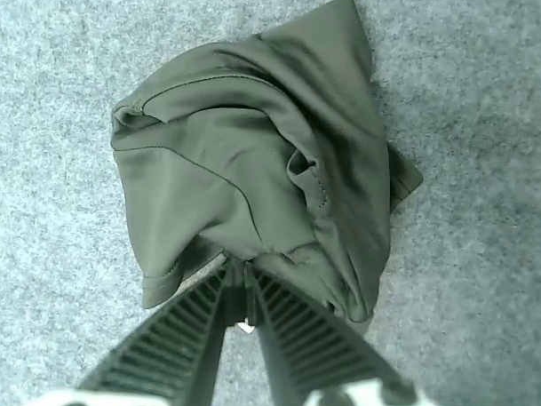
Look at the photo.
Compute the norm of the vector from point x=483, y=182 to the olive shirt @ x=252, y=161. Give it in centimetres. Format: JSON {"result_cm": 14.3}
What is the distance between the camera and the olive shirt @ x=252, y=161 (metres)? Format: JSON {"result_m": 0.206}
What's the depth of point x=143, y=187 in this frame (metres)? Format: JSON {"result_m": 0.248}
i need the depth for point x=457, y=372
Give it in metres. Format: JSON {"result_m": 0.256}
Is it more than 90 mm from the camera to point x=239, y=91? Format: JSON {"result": true}
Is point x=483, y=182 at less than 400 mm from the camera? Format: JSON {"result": true}
